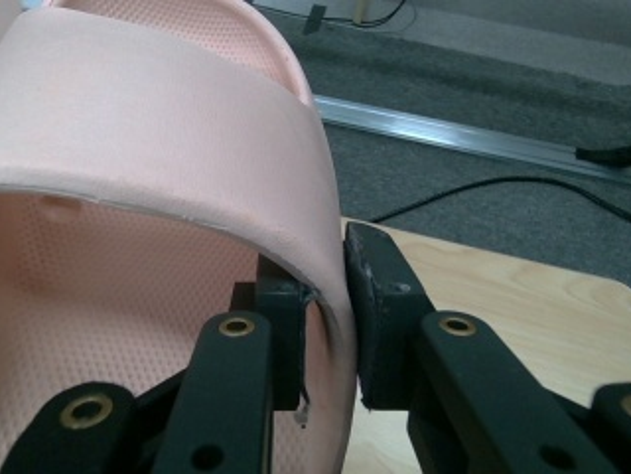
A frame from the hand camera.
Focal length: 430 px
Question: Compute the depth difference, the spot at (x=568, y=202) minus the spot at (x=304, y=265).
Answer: From the viewpoint, the spot at (x=568, y=202) is farther than the spot at (x=304, y=265) by approximately 107.5 cm.

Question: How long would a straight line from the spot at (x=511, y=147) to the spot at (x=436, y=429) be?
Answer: The spot at (x=511, y=147) and the spot at (x=436, y=429) sit about 129.7 cm from each other.

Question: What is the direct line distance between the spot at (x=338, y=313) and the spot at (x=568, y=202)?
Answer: The distance separating the spot at (x=338, y=313) and the spot at (x=568, y=202) is roughly 126.0 cm.

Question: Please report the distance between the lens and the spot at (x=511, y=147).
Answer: The spot at (x=511, y=147) is at a depth of 122.3 cm.

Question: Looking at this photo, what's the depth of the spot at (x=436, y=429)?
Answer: Looking through the camera, the spot at (x=436, y=429) is about 7.0 cm away.

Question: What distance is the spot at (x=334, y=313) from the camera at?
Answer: The spot at (x=334, y=313) appears at a camera distance of 8.2 cm.

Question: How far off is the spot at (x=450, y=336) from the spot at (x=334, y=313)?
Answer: distance from the spot at (x=334, y=313) to the spot at (x=450, y=336) is roughly 2.2 cm

